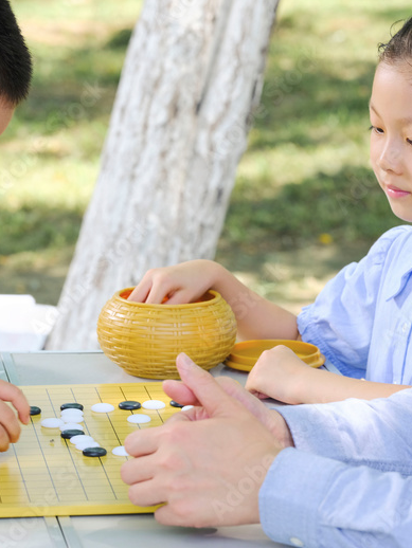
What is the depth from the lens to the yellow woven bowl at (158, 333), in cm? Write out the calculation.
Edge pixels: (96, 332), (236, 336)
Actual size across the line of sight ≈ 26.2 cm
Apparent size = √((236 − 96)² + (336 − 332)²) = 140 px
Focal length ≈ 1120 px
Depth = focal length × actual size / apparent size = 1120 × 26.2 / 140 = 209.6 cm
